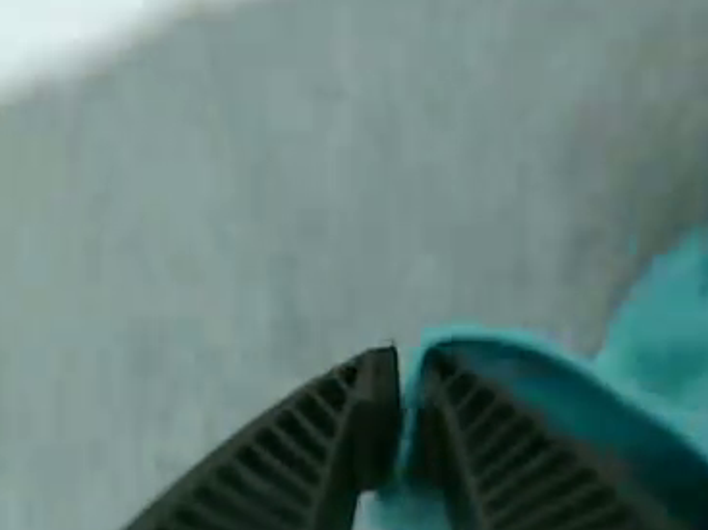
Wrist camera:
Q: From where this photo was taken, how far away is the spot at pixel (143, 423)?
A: 0.398m
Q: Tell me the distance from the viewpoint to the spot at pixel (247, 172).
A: 0.423m
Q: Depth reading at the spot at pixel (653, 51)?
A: 0.372m
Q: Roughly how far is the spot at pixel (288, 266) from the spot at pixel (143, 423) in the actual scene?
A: 0.092m
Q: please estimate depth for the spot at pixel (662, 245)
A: 0.342m
